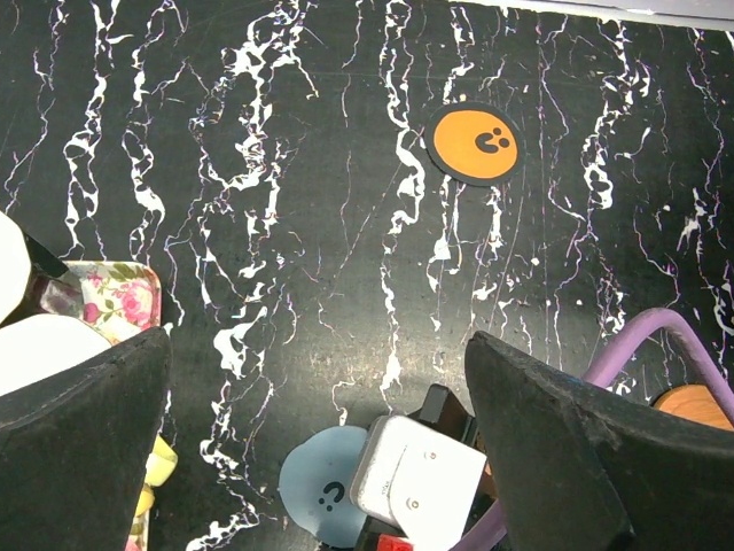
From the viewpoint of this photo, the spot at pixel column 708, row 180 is 47.4 cm away.
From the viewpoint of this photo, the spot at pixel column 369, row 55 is 45.7 cm away.
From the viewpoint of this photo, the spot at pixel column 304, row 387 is 37.6 cm away.
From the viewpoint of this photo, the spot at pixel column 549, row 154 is 45.8 cm away.
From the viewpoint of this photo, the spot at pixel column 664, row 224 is 45.6 cm away.
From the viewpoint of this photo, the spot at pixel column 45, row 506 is 7.8 cm away.
